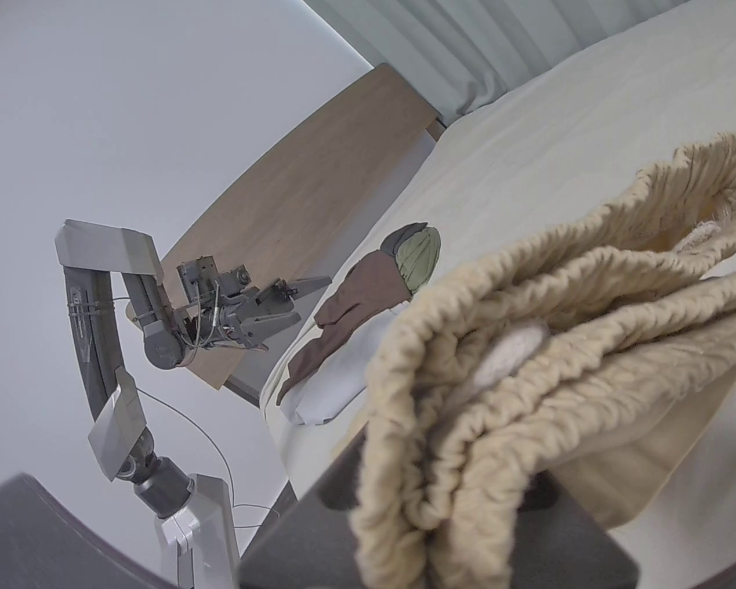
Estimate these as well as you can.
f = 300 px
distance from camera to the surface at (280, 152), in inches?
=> 41.3 in
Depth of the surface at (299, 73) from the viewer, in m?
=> 1.125 m
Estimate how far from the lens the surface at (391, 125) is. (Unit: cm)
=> 121.7 cm
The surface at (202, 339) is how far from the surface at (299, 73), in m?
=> 1.245 m
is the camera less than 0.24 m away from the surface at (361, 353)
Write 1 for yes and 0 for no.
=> 0
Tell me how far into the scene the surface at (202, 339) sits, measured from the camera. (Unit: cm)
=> 41.0 cm
